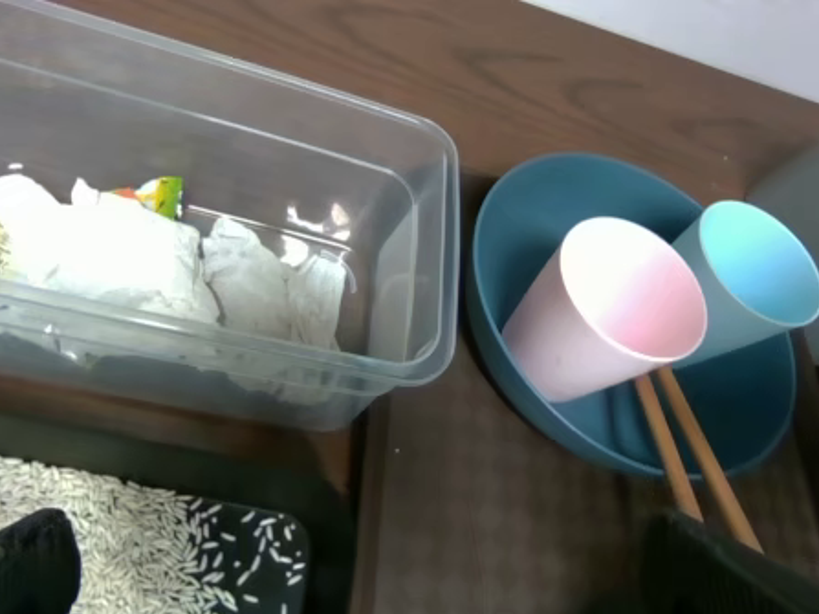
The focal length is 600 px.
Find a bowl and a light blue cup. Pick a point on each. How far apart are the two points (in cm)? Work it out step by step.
Bowl: at (563, 189), depth ≈ 37.7 cm
Light blue cup: at (750, 263), depth ≈ 33.4 cm
Difference across the image ≈ 10.5 cm
Depth difference = 37.7 - 33.4 = 4.3 cm
Straight-line distance = sqrt(difference across the image^2 + depth difference^2) = sqrt(10.5^2 + 4.3^2) = 11.3 cm
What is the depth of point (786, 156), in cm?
53.1
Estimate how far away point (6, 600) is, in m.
0.077
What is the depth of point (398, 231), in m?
0.302
